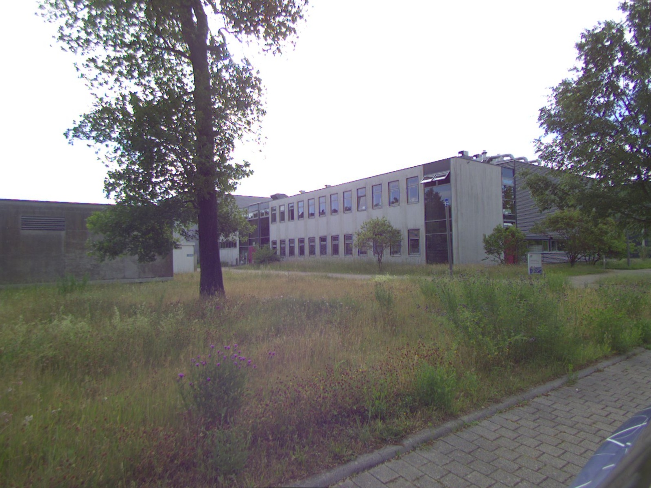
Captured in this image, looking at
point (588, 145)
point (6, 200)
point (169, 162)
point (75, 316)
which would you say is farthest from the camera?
point (588, 145)

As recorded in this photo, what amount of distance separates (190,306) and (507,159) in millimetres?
32888

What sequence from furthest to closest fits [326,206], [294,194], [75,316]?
[294,194], [326,206], [75,316]

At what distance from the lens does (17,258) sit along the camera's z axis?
1714 cm

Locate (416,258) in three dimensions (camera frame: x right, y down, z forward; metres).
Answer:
(7.02, 1.07, 32.04)

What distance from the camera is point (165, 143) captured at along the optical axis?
9033 millimetres

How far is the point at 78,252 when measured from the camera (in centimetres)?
1864

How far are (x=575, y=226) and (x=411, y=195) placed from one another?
1241cm

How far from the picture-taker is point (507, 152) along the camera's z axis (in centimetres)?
3646

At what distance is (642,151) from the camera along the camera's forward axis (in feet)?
51.1

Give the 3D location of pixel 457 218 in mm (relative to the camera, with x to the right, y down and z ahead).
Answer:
(9290, -1734, 29243)

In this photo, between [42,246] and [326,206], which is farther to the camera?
[326,206]

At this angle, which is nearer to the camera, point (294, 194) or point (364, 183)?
point (364, 183)

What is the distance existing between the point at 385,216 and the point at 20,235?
25558mm

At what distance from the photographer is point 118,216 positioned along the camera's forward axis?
1125cm

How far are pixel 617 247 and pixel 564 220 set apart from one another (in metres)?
8.27

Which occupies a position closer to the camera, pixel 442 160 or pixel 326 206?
pixel 442 160

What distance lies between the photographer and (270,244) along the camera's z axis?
49.2 metres

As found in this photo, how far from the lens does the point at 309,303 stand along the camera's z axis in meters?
8.17

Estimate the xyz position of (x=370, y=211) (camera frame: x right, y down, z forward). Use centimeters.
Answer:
(386, -276, 3594)

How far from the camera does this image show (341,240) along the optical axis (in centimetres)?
3894

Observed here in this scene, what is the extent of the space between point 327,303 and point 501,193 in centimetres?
2837

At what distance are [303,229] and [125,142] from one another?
113 feet
